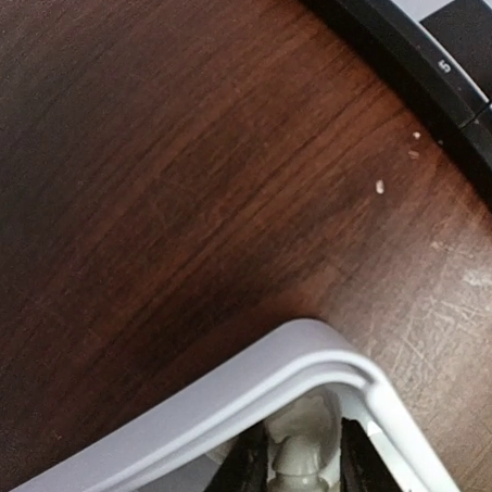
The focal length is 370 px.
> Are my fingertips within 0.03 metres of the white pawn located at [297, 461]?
yes
